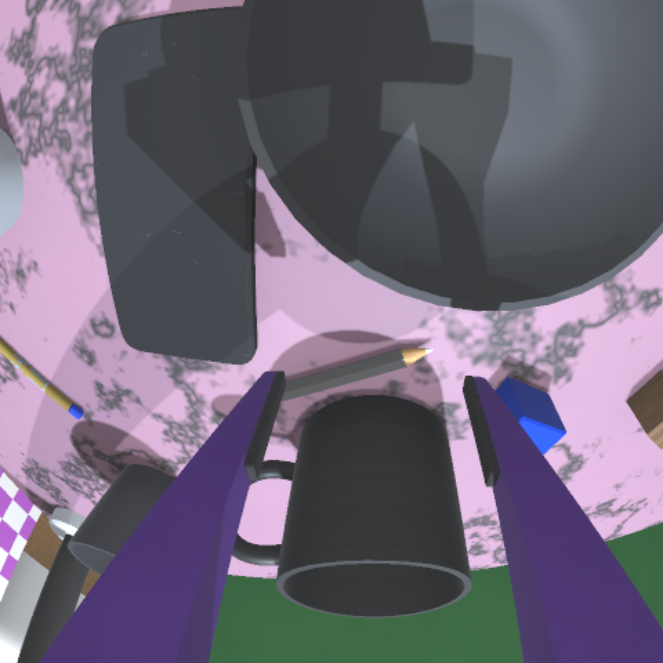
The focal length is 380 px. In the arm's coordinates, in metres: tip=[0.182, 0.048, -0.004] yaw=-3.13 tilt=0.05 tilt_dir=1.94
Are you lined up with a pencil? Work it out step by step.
Pencil: at (352, 372)
Where the gripper would land: (374, 303)
Error right in the image ≈ -0.008 m
Error up in the image ≈ -0.030 m
Image right, in the arm's axes = (cos(yaw), sin(yaw)) = (cos(-3.13), sin(-3.13)) = (-1.000, -0.012)
Image up, in the arm's axes = (-sin(yaw), cos(yaw)) = (0.012, -1.000)
Move = error right × image right + error up × image up = -0.008 × (-1.000, -0.012) + (-0.030) × (0.012, -1.000) = (0.008, 0.030) m
New position = tip + move = (0.182, 0.048) + (0.008, 0.030) = (0.190, 0.078) m
Distance to move = √(0.008² + 0.030²) = 0.031 m
Lined up (within 0.02 m)? 0.031 ≥ 0.02, so no
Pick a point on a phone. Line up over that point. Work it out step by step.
Phone: at (176, 185)
Where the gripper would land: (374, 303)
Error right in the image ≈ -0.073 m
Error up in the image ≈ 0.054 m
Image right, in the arm's axes = (cos(yaw), sin(yaw)) = (cos(-3.13), sin(-3.13)) = (-1.000, -0.012)
Image up, in the arm's axes = (-sin(yaw), cos(yaw)) = (0.012, -1.000)
Move = error right × image right + error up × image up = -0.073 × (-1.000, -0.012) + 0.054 × (0.012, -1.000) = (0.074, -0.053) m
New position = tip + move = (0.182, 0.048) + (0.074, -0.053) = (0.256, -0.005) m
Distance to move = √(0.074² + (-0.053)²) = 0.091 m
Lined up to begin with (within 0.02 m)? 0.091 ≥ 0.02, so no
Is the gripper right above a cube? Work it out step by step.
Cube: at (533, 412)
Where the gripper would land: (374, 303)
Error right in the image ≈ 0.074 m
Error up in the image ≈ -0.041 m
Image right, in the arm's axes = (cos(yaw), sin(yaw)) = (cos(-3.13), sin(-3.13)) = (-1.000, -0.012)
Image up, in the arm's axes = (-sin(yaw), cos(yaw)) = (0.012, -1.000)
Move = error right × image right + error up × image up = 0.074 × (-1.000, -0.012) + (-0.041) × (0.012, -1.000) = (-0.074, 0.040) m
New position = tip + move = (0.182, 0.048) + (-0.074, 0.040) = (0.108, 0.088) m
Distance to move = √((-0.074)² + 0.040²) = 0.084 m
Lined up (within 0.02 m)? 0.084 ≥ 0.02, so no
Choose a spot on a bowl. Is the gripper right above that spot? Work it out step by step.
Bowl: at (478, 136)
Where the gripper would land: (374, 303)
Error right in the image ≈ 0.034 m
Error up in the image ≈ 0.070 m
Image right, in the arm's axes = (cos(yaw), sin(yaw)) = (cos(-3.13), sin(-3.13)) = (-1.000, -0.012)
Image up, in the arm's axes = (-sin(yaw), cos(yaw)) = (0.012, -1.000)
Move = error right × image right + error up × image up = 0.034 × (-1.000, -0.012) + 0.070 × (0.012, -1.000) = (-0.033, -0.070) m
New position = tip + move = (0.182, 0.048) + (-0.033, -0.070) = (0.149, -0.022) m
Distance to move = √((-0.033)² + (-0.070)²) = 0.077 m
Lined up (within 0.02 m)? 0.077 ≥ 0.02, so no
